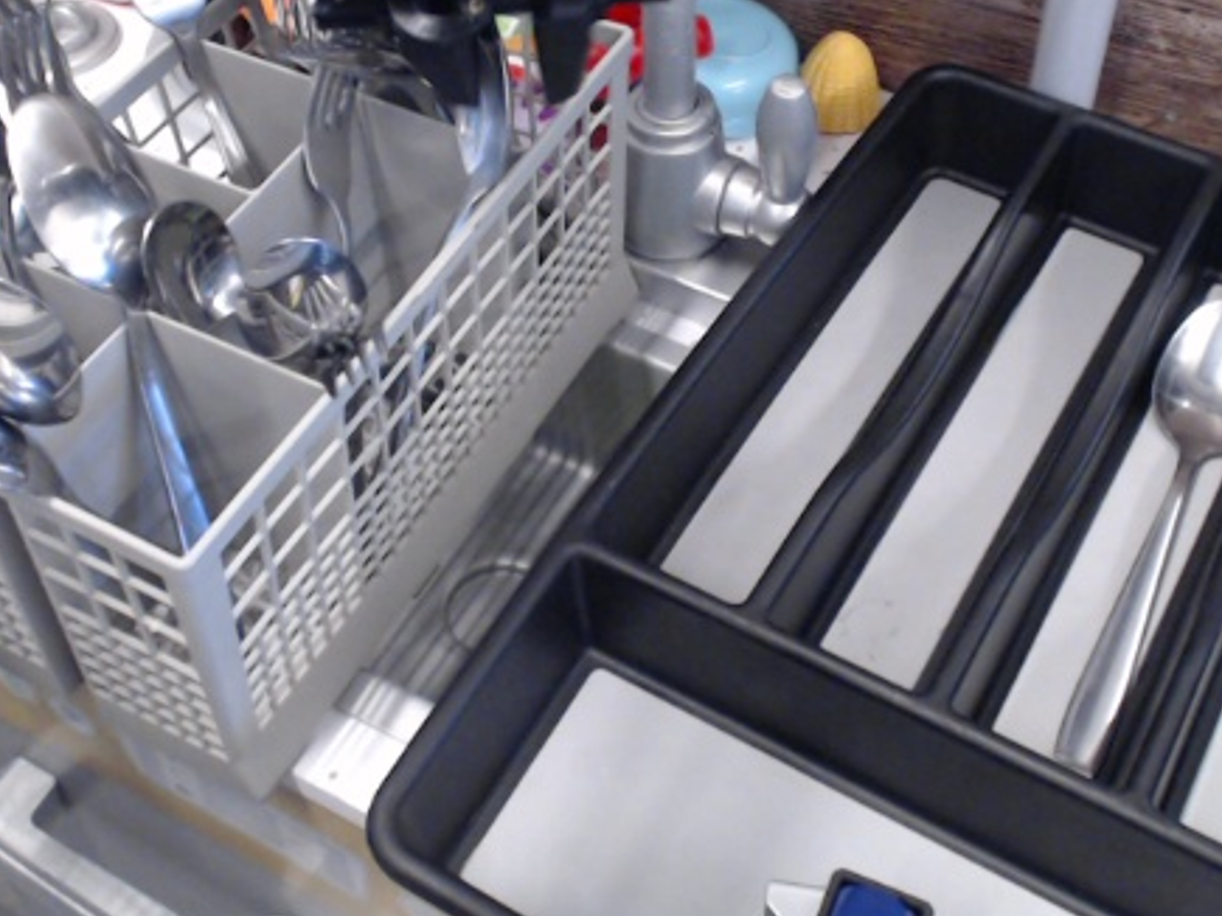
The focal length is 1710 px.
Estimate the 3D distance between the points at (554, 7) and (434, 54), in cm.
3.8
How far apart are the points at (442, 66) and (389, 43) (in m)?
0.024
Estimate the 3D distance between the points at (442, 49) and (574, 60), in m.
0.040
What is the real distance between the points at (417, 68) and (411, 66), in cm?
0.2
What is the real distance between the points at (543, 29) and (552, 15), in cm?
0.5
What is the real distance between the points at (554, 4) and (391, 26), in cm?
4.5
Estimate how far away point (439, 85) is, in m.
0.495
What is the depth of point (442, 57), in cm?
49.4
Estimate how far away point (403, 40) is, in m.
0.470
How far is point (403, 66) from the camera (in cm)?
48.2
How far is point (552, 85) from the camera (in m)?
0.501
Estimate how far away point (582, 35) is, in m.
0.475
